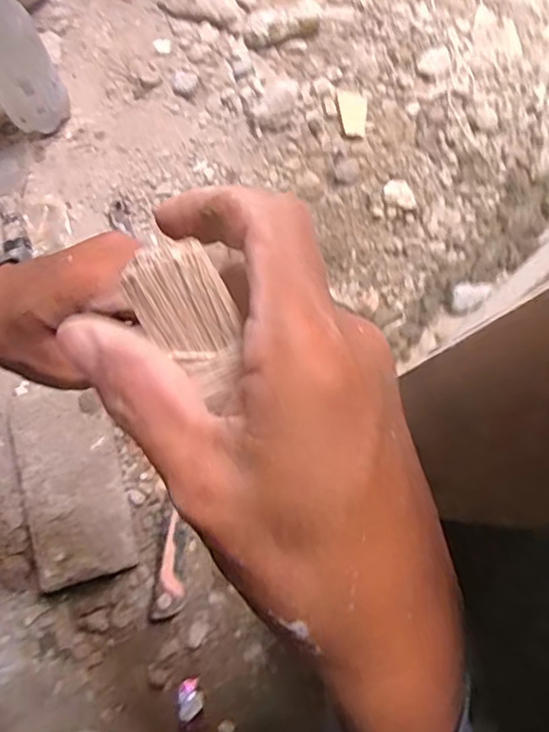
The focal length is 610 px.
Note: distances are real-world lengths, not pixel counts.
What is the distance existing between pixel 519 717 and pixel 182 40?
943 mm

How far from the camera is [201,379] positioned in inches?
7.30

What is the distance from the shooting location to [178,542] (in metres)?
0.686

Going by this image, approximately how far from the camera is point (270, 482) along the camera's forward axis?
0.523 feet

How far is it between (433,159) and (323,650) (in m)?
0.771

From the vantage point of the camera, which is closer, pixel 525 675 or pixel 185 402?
pixel 185 402

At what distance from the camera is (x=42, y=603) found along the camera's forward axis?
70.0cm

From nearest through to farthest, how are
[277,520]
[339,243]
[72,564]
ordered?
[277,520]
[72,564]
[339,243]

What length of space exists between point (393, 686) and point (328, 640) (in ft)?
0.071

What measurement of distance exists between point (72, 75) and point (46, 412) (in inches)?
19.79

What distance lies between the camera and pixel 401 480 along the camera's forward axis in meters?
0.174

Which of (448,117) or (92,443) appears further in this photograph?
(448,117)

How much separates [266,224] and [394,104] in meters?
0.776

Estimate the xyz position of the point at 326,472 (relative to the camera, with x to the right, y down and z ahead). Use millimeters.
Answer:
(13, 26, 158)

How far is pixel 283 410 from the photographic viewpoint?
0.156 meters

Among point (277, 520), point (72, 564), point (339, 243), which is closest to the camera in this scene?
point (277, 520)

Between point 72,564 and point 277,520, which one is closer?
point 277,520

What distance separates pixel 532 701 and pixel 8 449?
24.74 inches

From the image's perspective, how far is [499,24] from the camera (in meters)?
0.867

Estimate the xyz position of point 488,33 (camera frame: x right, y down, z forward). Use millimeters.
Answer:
(314, -489, 860)

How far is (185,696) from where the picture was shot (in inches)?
26.95

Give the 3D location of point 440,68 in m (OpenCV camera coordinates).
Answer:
(0.239, -0.429, 0.848)

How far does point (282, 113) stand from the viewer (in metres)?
0.816
